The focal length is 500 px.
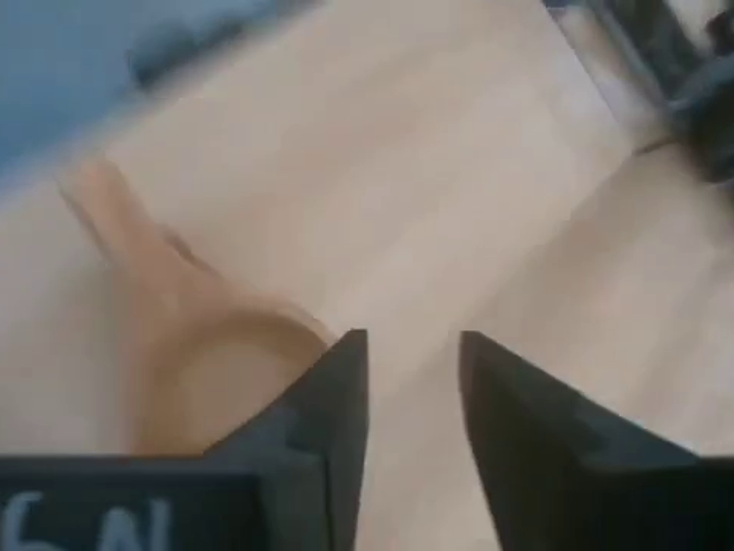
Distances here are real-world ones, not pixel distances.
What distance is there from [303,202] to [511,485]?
1.158ft

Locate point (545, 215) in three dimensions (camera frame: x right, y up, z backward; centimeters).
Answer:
(17.2, 5.8, -47.4)

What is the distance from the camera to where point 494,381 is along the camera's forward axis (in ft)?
0.266

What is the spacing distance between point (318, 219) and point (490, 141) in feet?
0.607

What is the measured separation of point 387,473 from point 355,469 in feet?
1.122

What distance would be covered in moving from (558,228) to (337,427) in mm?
457

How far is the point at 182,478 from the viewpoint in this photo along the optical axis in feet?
0.112

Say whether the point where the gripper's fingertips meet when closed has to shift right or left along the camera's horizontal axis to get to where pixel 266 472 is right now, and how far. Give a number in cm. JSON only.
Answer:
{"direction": "left", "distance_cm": 2.0}

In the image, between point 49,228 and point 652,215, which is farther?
point 652,215

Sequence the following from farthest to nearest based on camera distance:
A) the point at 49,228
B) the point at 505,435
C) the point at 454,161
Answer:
the point at 454,161
the point at 49,228
the point at 505,435

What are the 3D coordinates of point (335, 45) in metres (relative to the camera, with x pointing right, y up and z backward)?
(-0.027, 0.203, -0.434)

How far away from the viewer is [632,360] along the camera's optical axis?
0.481 meters

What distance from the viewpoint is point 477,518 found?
416 millimetres

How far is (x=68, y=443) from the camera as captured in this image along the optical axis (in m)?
0.340

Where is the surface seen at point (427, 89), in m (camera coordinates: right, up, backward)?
(0.056, 0.171, -0.454)

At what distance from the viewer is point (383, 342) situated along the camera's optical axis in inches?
16.24

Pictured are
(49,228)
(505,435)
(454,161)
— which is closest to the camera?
(505,435)

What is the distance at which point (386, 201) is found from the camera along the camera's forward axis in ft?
1.407

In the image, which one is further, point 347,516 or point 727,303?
point 727,303

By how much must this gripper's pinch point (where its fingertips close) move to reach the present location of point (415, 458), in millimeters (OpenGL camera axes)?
(28, -133, -299)

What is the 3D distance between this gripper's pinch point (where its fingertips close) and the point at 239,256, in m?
0.299

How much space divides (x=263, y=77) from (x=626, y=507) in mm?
425

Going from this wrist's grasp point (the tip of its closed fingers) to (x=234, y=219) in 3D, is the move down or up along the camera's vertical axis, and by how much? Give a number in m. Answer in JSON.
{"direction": "up", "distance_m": 0.062}

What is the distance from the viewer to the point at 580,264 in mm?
478

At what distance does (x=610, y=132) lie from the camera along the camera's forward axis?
51.1 centimetres

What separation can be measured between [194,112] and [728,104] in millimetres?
548

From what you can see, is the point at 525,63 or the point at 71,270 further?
the point at 525,63
